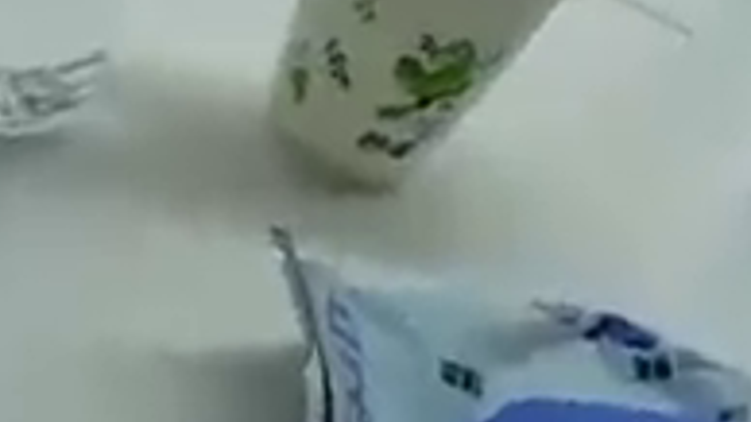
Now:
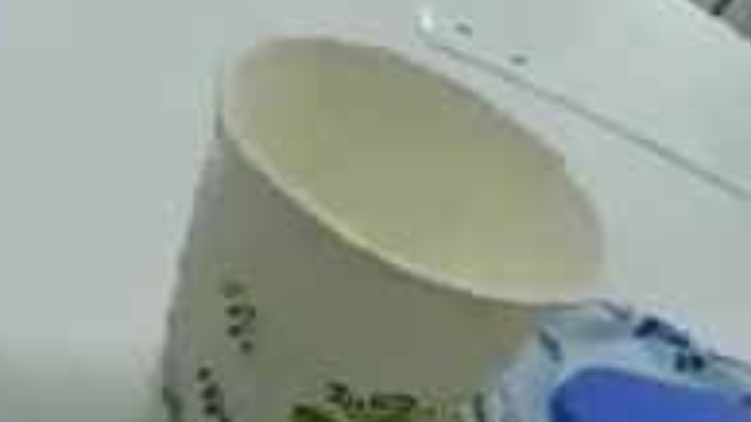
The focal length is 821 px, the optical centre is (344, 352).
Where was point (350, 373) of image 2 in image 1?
[436, 27]
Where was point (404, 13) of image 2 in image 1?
out of view
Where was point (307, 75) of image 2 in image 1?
out of view
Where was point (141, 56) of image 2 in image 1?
out of view
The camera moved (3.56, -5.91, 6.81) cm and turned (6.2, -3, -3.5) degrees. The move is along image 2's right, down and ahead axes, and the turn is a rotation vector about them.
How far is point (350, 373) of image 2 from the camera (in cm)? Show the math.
Match in image 1: (436, 27)
Lens distortion: too large to triangulate
Depth by eye ≈ 12.4 cm
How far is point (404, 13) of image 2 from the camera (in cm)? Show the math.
Match in image 1: out of view, so can't triangulate
Depth by eye ≈ 41.6 cm
